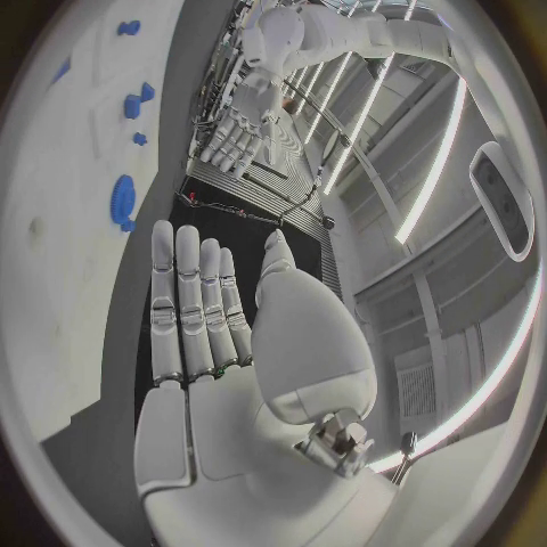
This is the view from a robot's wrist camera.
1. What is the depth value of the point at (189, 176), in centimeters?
About 81.1 centimeters.
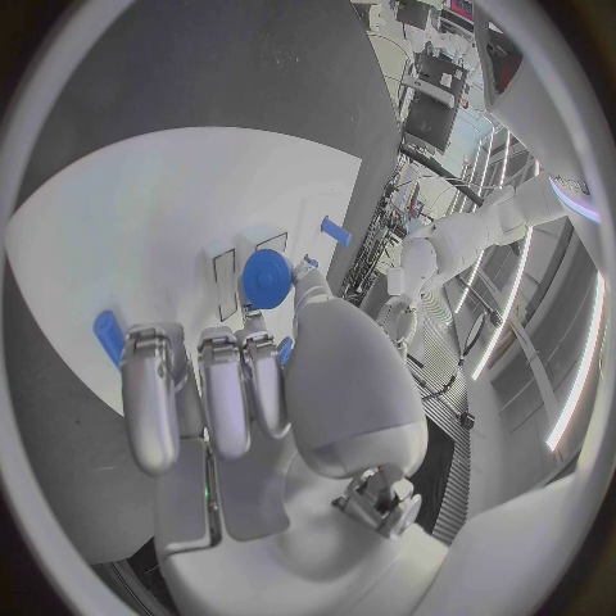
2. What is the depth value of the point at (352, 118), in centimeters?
About 17.2 centimeters.
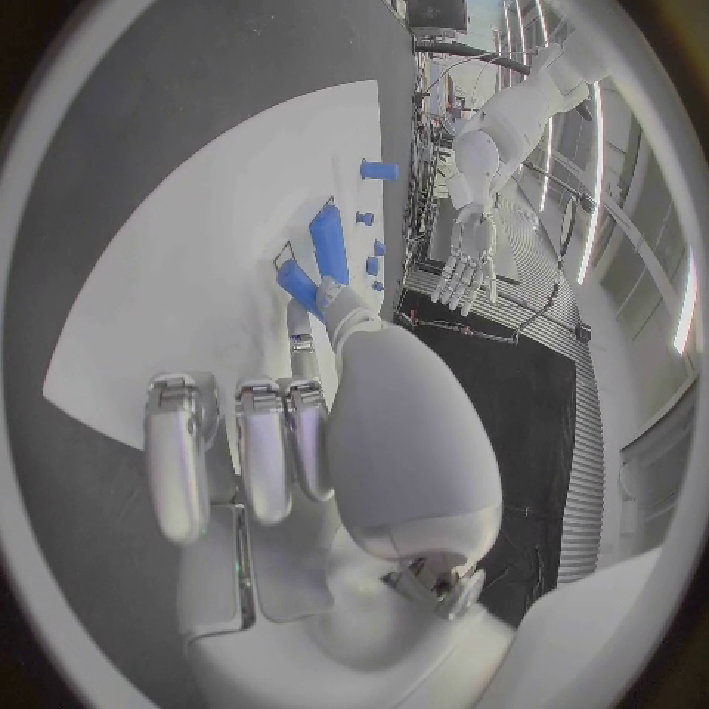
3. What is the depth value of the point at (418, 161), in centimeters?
About 52.2 centimeters.
